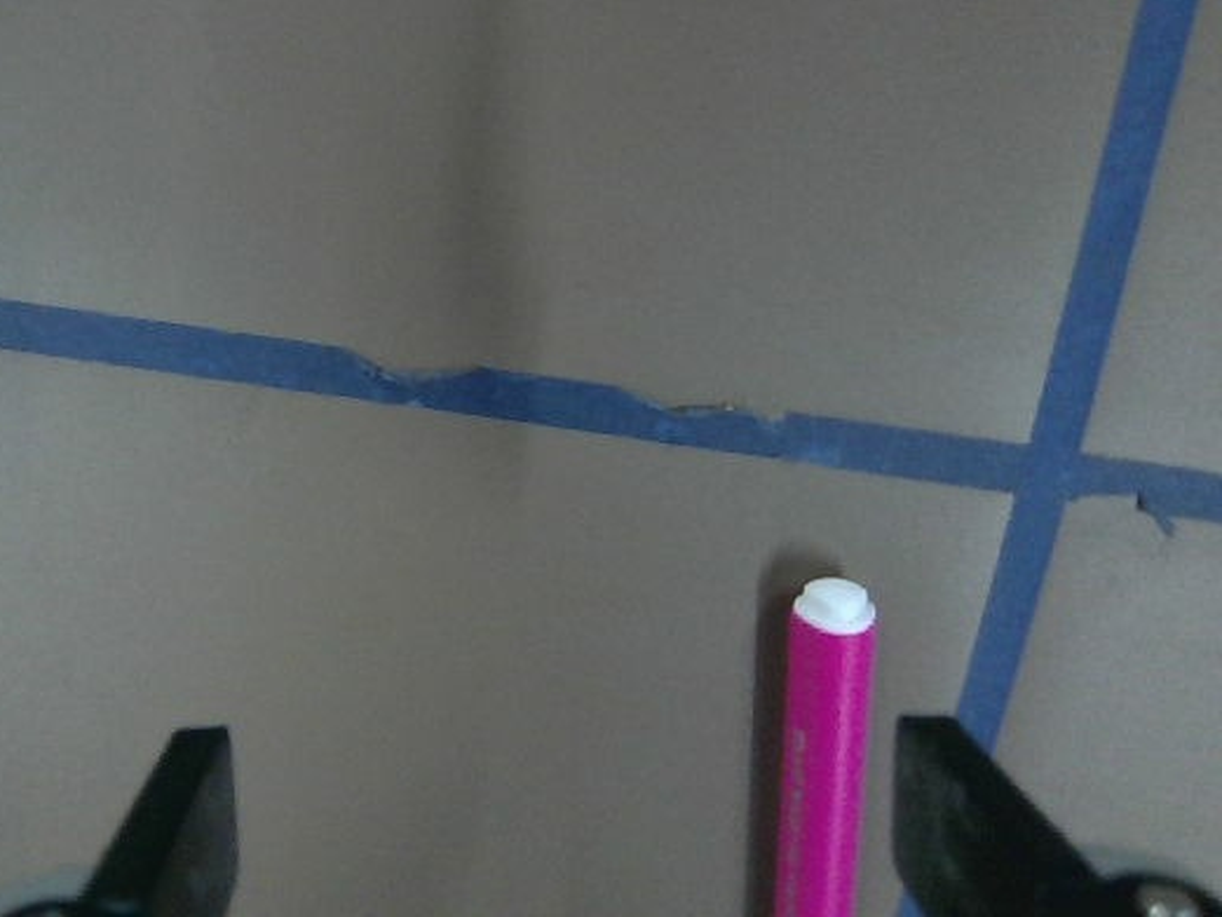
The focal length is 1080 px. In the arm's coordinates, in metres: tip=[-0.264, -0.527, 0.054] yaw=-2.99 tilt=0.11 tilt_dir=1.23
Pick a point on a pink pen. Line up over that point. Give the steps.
Pink pen: at (829, 693)
Spot straight below the gripper: (552, 594)
Offset right in the image ≈ 0.052 m
Offset up in the image ≈ -0.016 m
Image right, in the arm's axes = (cos(yaw), sin(yaw)) = (cos(-2.99), sin(-2.99)) = (-0.989, -0.151)
Image up, in the arm's axes = (-sin(yaw), cos(yaw)) = (0.151, -0.989)
Move = offset right × image right + offset up × image up = 0.052 × (-0.989, -0.151) + (-0.016) × (0.151, -0.989) = (-0.054, 0.008) m
New position = tip + move = (-0.264, -0.527) + (-0.054, 0.008) = (-0.318, -0.519) m
Length of the move = √((-0.054)² + 0.008²) = 0.055 m
Lined up before moving (within 0.02 m)? 0.055 ≥ 0.02, so no
